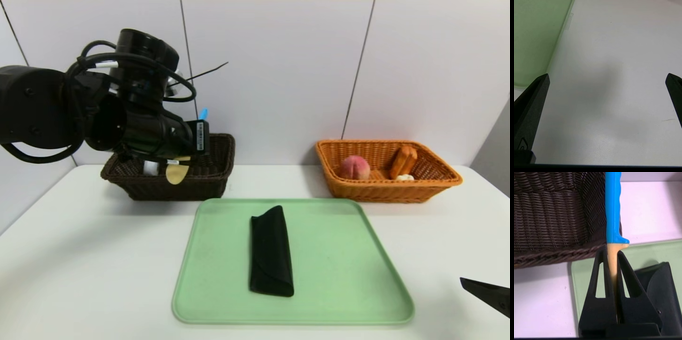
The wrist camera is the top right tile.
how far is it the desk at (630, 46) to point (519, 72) I get 17.7 cm.
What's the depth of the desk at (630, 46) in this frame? The depth is 25.2 cm.
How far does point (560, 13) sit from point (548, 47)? Roughly 6.0 cm.
